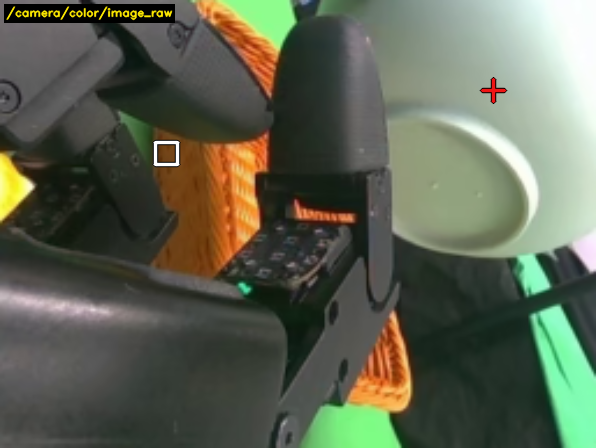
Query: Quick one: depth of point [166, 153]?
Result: Estimated at 16 inches.
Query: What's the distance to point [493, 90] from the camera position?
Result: 10 inches from the camera.
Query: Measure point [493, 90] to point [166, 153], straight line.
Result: Looks like 9 inches.
